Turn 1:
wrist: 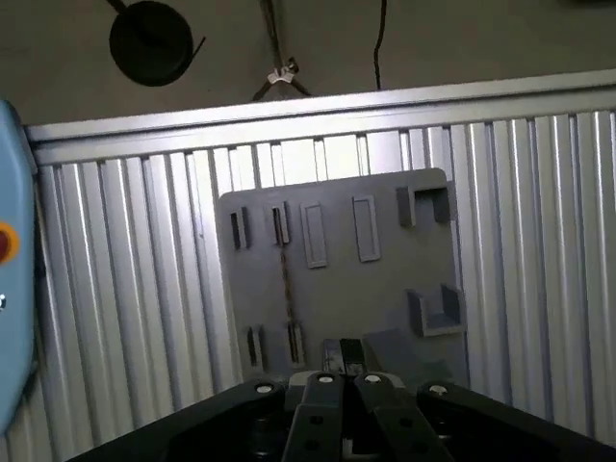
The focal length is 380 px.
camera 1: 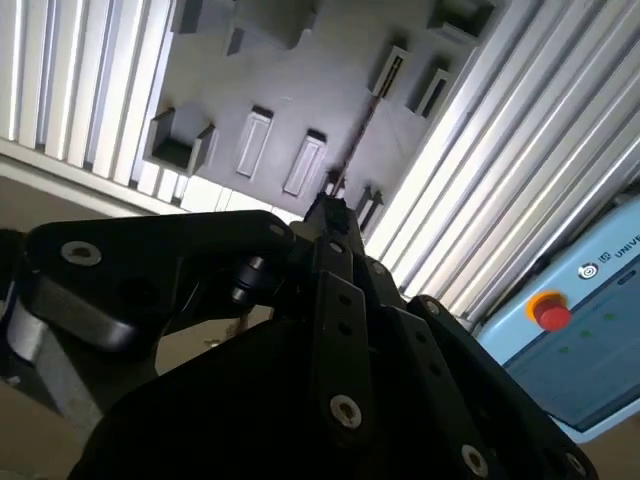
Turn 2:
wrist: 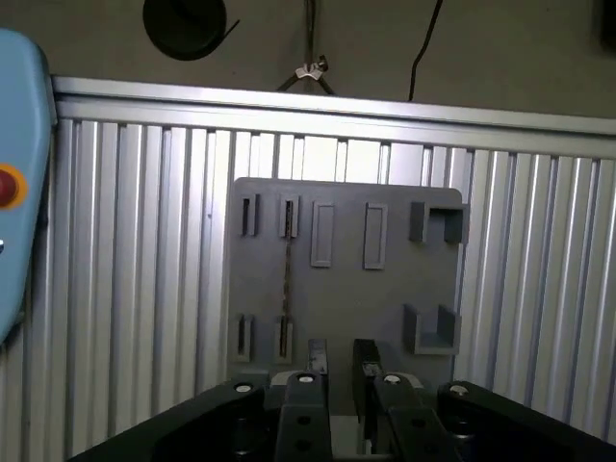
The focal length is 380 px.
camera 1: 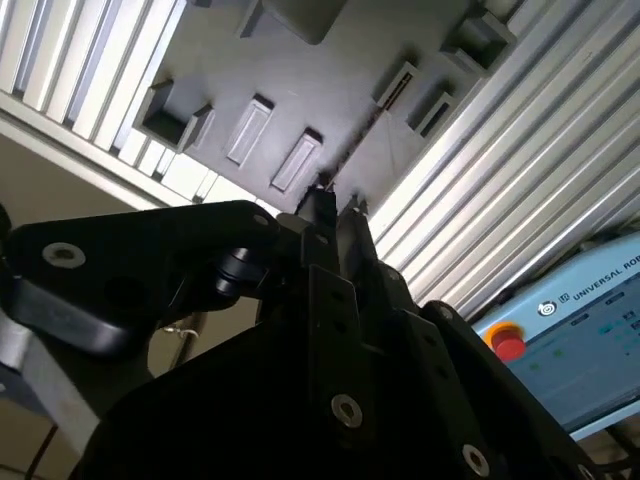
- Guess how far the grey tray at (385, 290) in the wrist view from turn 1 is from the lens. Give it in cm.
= 34.7
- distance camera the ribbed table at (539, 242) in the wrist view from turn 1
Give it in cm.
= 35.9
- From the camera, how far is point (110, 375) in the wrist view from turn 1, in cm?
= 35.3
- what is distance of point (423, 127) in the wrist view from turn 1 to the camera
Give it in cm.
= 35.0
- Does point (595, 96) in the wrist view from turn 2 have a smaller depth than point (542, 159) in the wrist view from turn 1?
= Nope.
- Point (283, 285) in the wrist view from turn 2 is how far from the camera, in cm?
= 34.1
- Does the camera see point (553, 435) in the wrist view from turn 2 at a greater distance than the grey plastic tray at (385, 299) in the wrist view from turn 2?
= Nope.
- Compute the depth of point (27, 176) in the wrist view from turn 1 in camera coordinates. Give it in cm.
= 31.1
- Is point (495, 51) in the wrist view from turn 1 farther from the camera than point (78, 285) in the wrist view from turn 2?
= Yep.
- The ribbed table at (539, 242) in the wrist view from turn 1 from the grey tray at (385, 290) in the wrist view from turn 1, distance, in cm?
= 15.6
